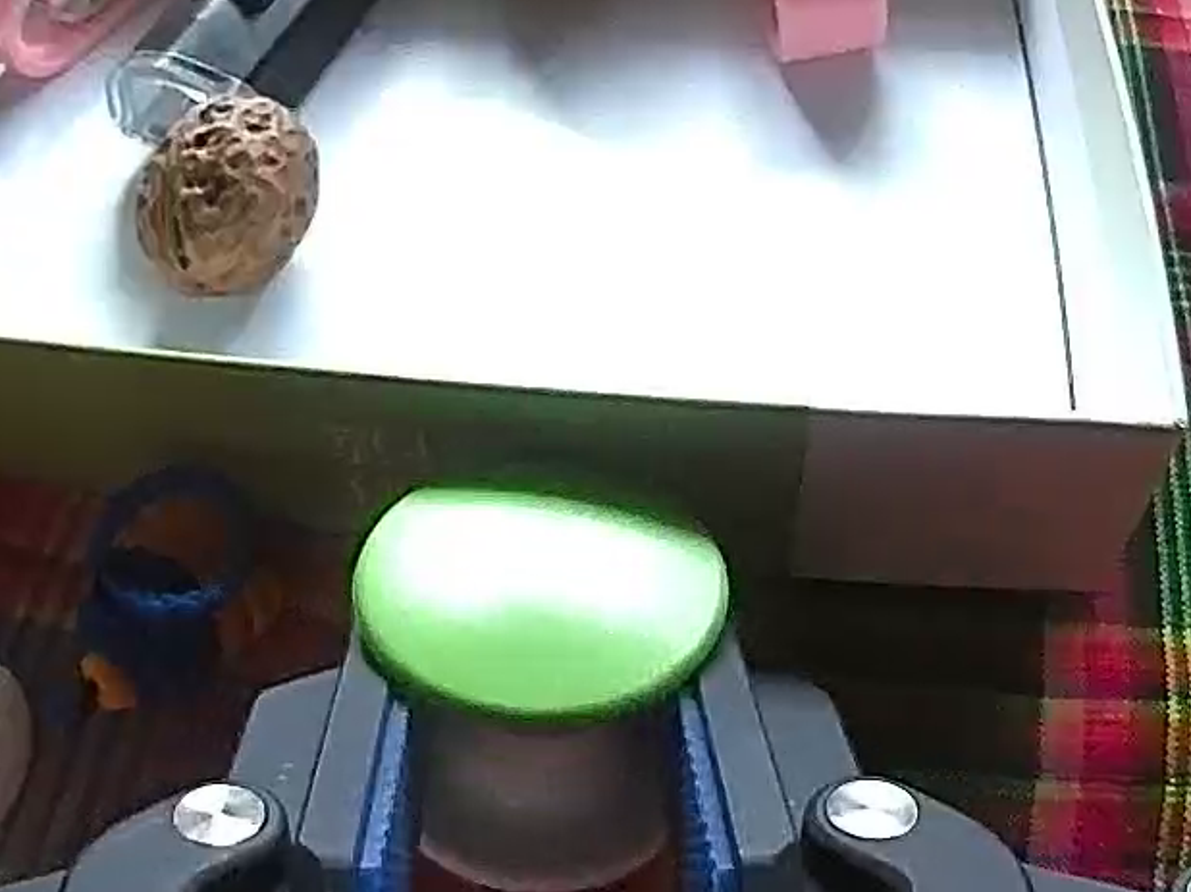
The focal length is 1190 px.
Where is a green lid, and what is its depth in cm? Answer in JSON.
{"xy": [488, 600], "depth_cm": 10.2}
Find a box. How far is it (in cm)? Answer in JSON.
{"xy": [850, 313], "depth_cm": 15.7}
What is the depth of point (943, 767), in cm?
11.6
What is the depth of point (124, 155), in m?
0.200
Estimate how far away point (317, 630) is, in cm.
13.7
